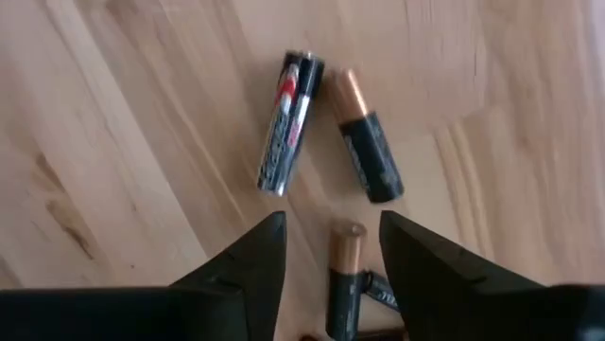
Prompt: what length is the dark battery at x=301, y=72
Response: 5.1 centimetres

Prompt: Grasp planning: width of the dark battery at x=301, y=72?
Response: 1.2 centimetres

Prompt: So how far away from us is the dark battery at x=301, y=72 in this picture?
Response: 10.5 centimetres

